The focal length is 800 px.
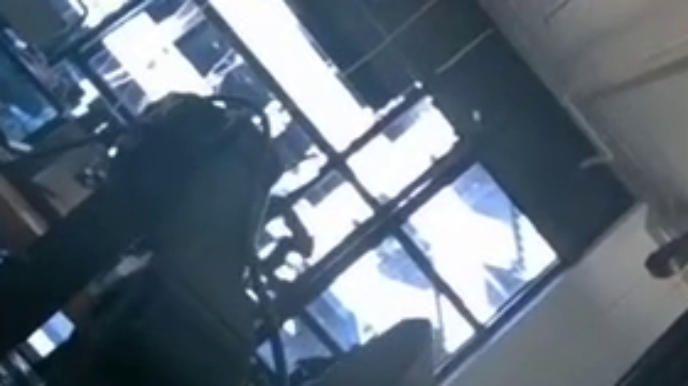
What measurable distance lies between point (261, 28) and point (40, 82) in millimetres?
1131

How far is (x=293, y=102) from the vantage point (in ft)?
15.283

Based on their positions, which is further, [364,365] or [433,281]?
[433,281]

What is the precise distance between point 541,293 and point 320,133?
1.651m

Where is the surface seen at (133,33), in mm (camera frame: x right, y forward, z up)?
(-1064, 4525, 838)

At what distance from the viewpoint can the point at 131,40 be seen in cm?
451.9

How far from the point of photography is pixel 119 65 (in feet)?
14.770

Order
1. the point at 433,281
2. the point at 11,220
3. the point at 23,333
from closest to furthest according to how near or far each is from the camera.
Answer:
the point at 23,333, the point at 11,220, the point at 433,281

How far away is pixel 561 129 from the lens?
16.524ft

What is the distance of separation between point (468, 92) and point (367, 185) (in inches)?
34.29

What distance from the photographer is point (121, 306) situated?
40.2 cm

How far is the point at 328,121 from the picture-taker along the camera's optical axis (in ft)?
15.372

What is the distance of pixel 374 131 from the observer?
4794mm

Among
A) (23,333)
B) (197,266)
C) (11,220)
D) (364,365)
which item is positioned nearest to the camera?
(364,365)

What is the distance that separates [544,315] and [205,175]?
14.867 ft

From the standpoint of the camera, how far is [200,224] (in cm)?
46.9

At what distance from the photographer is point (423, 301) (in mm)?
4803

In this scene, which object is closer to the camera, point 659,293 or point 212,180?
point 212,180

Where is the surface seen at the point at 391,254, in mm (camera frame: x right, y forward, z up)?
(299, 4807, -367)

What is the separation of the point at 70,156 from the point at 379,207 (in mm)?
2718

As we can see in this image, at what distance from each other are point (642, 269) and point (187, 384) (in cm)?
492.0

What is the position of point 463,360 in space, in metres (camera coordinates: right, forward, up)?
(0.718, 4.739, -1.004)
